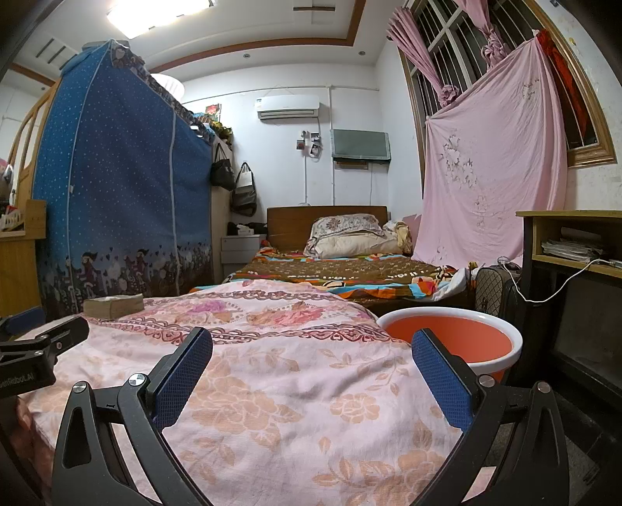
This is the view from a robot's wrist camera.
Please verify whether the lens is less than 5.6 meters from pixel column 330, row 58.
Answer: yes
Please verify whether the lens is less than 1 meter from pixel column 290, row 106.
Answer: no
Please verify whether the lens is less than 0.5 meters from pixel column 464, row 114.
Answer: no
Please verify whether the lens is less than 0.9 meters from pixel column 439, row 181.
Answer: no
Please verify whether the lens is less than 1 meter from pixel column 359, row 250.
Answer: no
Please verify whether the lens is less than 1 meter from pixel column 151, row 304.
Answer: yes
